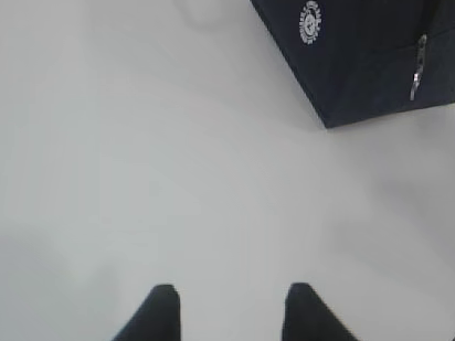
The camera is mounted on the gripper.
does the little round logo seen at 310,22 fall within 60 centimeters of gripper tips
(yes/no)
yes
